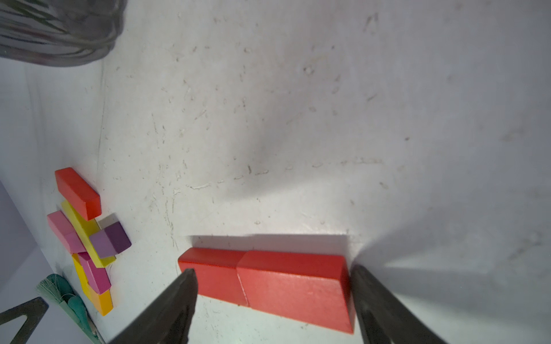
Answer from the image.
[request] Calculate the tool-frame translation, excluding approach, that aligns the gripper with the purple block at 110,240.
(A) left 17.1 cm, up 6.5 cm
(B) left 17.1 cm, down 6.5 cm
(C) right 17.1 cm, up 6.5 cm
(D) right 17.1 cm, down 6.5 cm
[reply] (B)
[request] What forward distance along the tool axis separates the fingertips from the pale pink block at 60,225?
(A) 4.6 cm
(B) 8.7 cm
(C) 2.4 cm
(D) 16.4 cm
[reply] (D)
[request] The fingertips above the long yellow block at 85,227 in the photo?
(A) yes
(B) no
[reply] (B)
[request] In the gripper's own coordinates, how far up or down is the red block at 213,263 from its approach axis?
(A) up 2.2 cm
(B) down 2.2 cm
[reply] (B)
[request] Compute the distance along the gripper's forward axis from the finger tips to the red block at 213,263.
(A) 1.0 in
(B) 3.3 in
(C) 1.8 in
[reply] (A)
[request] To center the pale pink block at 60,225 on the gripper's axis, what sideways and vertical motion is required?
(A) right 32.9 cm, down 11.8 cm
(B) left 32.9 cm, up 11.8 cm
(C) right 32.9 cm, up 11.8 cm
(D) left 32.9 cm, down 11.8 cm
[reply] (D)
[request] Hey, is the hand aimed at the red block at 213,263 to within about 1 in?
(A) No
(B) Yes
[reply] (A)
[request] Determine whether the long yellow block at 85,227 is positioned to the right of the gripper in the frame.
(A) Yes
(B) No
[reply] (B)
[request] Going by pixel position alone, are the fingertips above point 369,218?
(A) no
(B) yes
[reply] (A)
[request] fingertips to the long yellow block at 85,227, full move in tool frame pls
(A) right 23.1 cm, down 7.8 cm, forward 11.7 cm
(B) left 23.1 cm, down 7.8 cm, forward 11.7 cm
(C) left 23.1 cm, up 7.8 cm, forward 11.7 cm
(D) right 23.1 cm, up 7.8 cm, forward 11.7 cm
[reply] (B)
